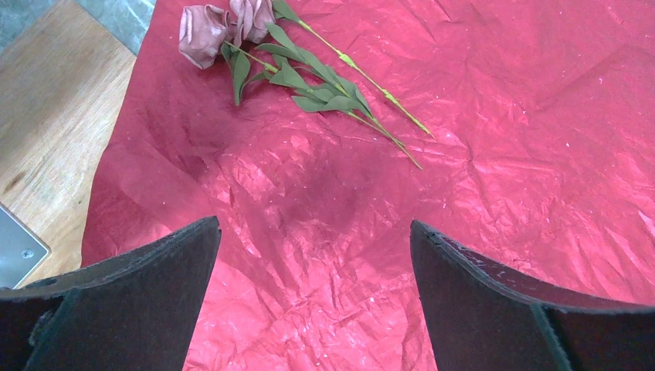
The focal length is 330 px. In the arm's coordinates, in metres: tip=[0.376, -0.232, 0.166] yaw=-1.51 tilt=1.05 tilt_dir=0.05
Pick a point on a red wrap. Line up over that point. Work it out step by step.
Red wrap: at (521, 76)
Where the gripper would land: (318, 234)
Offset right in the image ≈ 0.191 m
Offset up in the image ≈ 0.150 m
Image right, in the arm's axes = (cos(yaw), sin(yaw)) = (cos(-1.51), sin(-1.51)) = (0.061, -0.998)
Image up, in the arm's axes = (-sin(yaw), cos(yaw)) = (0.998, 0.061)
Move = offset right × image right + offset up × image up = 0.191 × (0.061, -0.998) + 0.150 × (0.998, 0.061) = (0.161, -0.181) m
Goal = tip + move = (0.376, -0.232) + (0.161, -0.181) = (0.537, -0.413) m
Length of the move = √(0.161² + (-0.181)²) = 0.242 m
Already lined up (within 0.02 m)? 0.242 ≥ 0.02, so no
